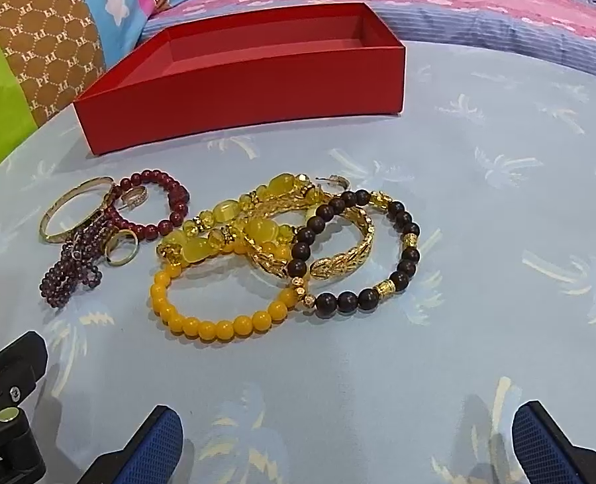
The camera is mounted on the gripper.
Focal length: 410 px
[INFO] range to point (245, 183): 23.0 centimeters
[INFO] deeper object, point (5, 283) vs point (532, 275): point (5, 283)
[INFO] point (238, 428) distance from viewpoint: 12.5 centimeters
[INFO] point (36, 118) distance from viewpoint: 39.2 centimeters
